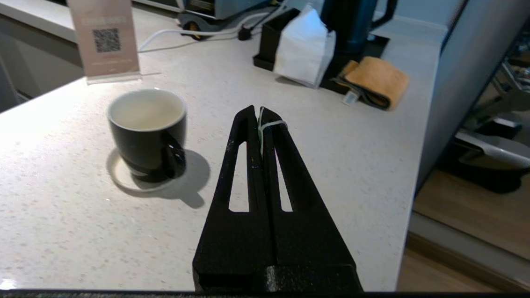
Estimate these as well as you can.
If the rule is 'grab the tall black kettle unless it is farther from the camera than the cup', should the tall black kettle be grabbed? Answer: no
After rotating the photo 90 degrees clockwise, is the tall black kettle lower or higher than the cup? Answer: lower
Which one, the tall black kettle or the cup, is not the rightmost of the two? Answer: the cup
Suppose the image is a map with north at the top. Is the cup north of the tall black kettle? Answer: no
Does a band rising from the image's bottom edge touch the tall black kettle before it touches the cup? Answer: no
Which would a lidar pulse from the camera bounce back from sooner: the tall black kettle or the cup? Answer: the cup
